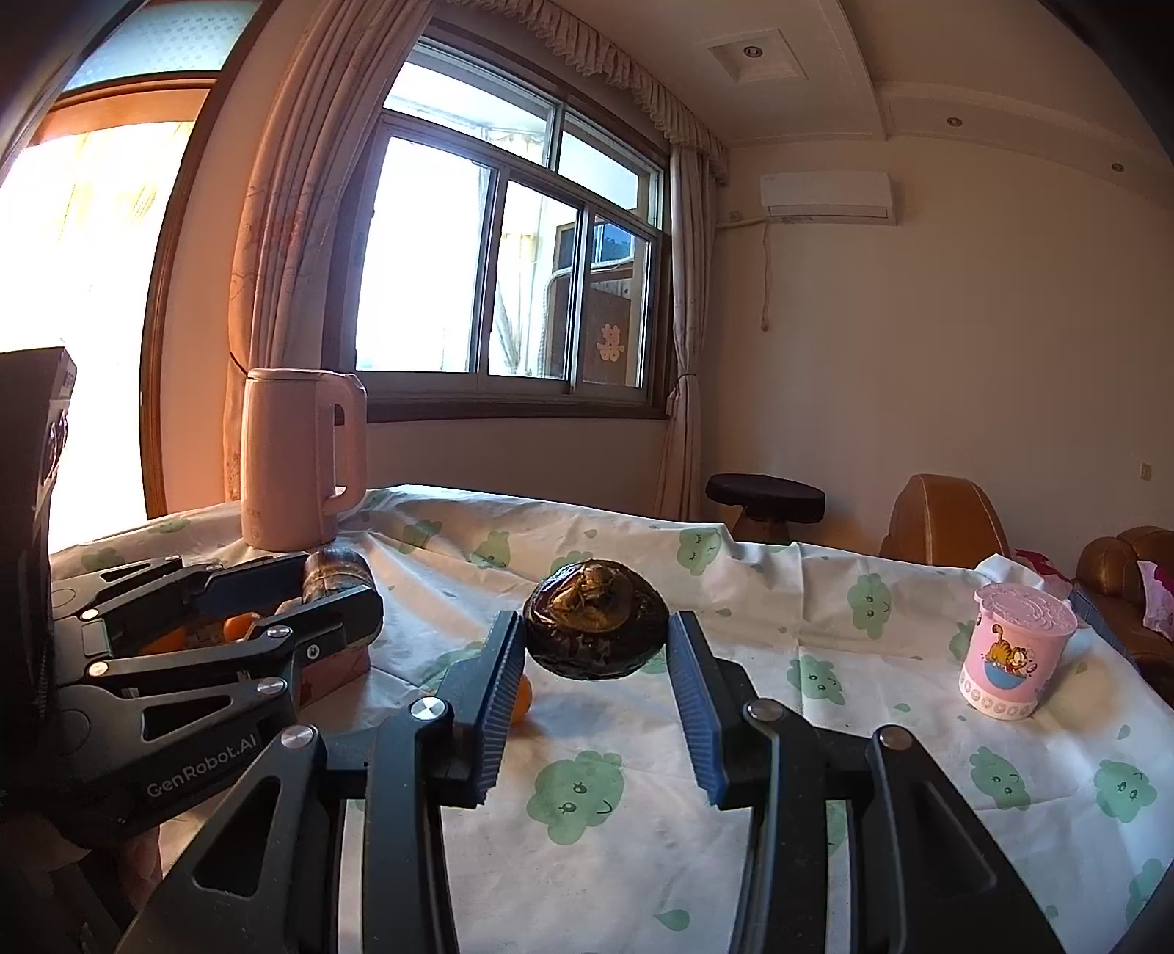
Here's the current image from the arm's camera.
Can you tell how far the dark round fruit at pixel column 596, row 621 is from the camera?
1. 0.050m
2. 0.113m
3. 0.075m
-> 2
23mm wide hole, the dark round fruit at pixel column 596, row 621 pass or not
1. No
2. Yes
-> 1
